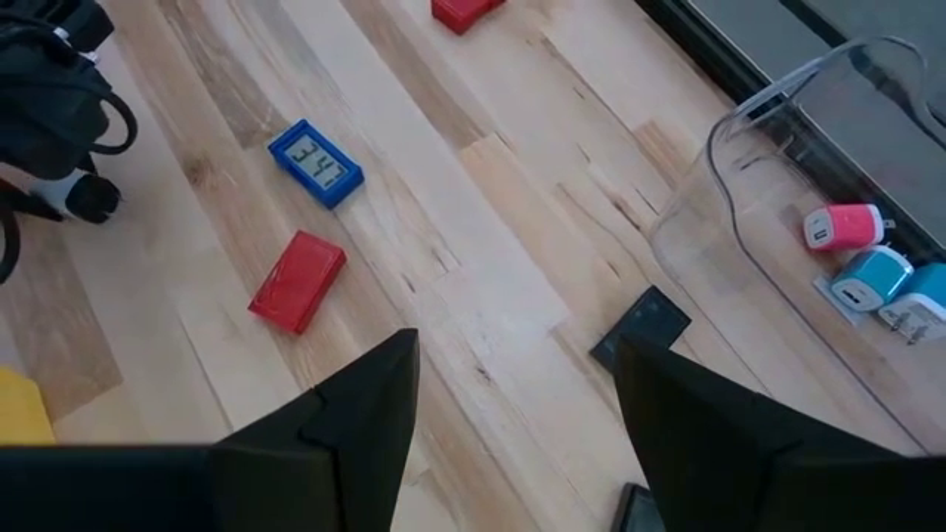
Estimate the distance between the camera and the red block at (293,288). Answer in inches.
12.0 in
For the red block at (293,288), what's the left/right correction for the gripper? Answer in inches.
Left: 4.9 in
